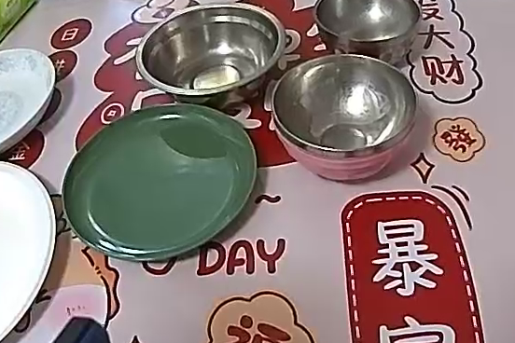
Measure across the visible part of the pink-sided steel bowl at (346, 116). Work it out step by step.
Real span: about 11.7 cm
Edge pixels: (272, 117), (417, 117)
Apparent span = 417 - 272 = 145 px
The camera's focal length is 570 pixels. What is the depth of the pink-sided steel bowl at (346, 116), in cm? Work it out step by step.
Distance = focal length * real span / apparent span = 570 * 11.7 / 145 = 46.0 cm
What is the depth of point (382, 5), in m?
0.59
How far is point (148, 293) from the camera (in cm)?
42.4
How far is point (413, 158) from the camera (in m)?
0.51
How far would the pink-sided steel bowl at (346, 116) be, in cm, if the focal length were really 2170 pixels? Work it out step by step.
Distance = focal length * real span / apparent span = 2170 * 11.7 / 145 = 175.1 cm
